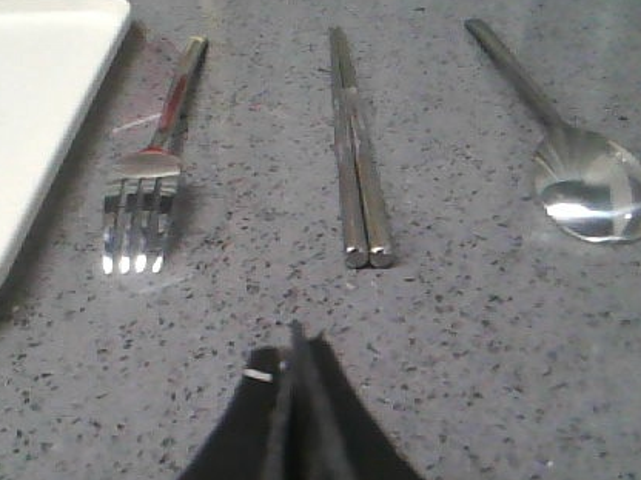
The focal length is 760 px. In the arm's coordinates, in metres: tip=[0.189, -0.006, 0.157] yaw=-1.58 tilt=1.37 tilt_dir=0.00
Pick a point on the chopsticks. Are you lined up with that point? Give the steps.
Chopsticks: at (356, 151)
Going straight down, the gripper lands: below the image
Error right in the image ≈ 0.020 m
Error up in the image ≈ 0.158 m
Image right, in the arm's axes = (cos(yaw), sin(yaw)) = (cos(-1.58), sin(-1.58)) = (-0.009, -1.000)
Image up, in the arm's axes = (-sin(yaw), cos(yaw)) = (1.000, -0.009)
Move = error right × image right + error up × image up = 0.020 × (-0.009, -1.000) + 0.158 × (1.000, -0.009) = (0.158, -0.021) m
Goal = tip + move = (0.189, -0.006) + (0.158, -0.021) = (0.347, -0.027) m
Length of the move = √(0.158² + (-0.021)²) = 0.159 m
Lined up (within 0.02 m)? 0.159 ≥ 0.02, so no
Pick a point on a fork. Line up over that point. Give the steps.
Fork: at (150, 177)
Going straight down, the gripper lands: below the image
Error right in the image ≈ -0.049 m
Error up in the image ≈ 0.129 m
Image right, in the arm's axes = (cos(yaw), sin(yaw)) = (cos(-1.58), sin(-1.58)) = (-0.009, -1.000)
Image up, in the arm's axes = (-sin(yaw), cos(yaw)) = (1.000, -0.009)
Move = error right × image right + error up × image up = -0.049 × (-0.009, -1.000) + 0.129 × (1.000, -0.009) = (0.129, 0.048) m
Goal = tip + move = (0.189, -0.006) + (0.129, 0.048) = (0.318, 0.042) m
Length of the move = √(0.129² + 0.048²) = 0.138 m
Lined up to begin with (within 0.02 m)? 0.138 ≥ 0.02, so no
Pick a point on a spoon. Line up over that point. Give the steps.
Spoon: at (570, 151)
Going straight down, the gripper lands: below the image
Error right in the image ≈ 0.091 m
Error up in the image ≈ 0.143 m
Image right, in the arm's axes = (cos(yaw), sin(yaw)) = (cos(-1.58), sin(-1.58)) = (-0.009, -1.000)
Image up, in the arm's axes = (-sin(yaw), cos(yaw)) = (1.000, -0.009)
Move = error right × image right + error up × image up = 0.091 × (-0.009, -1.000) + 0.143 × (1.000, -0.009) = (0.142, -0.092) m
Goal = tip + move = (0.189, -0.006) + (0.142, -0.092) = (0.331, -0.098) m
Length of the move = √(0.142² + (-0.092)²) = 0.169 m
Lined up to begin with (within 0.02 m)? 0.169 ≥ 0.02, so no
